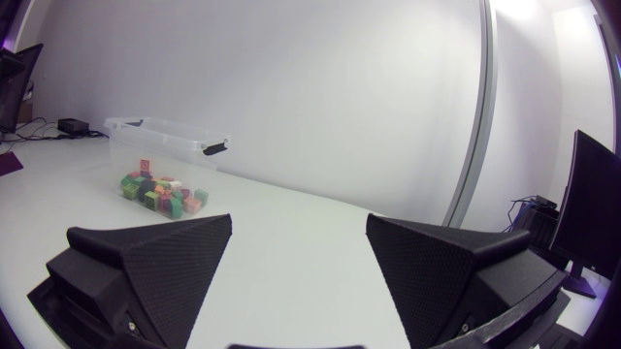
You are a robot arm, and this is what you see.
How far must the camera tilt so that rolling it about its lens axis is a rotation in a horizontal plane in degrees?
77
